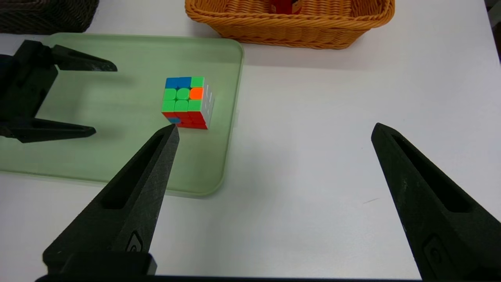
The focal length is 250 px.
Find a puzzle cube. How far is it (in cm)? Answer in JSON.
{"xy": [188, 99], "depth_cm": 34.7}
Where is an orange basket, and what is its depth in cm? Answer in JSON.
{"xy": [333, 22], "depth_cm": 34.0}
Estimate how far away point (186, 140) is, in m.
0.385
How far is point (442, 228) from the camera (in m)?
0.070
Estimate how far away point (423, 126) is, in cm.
36.9
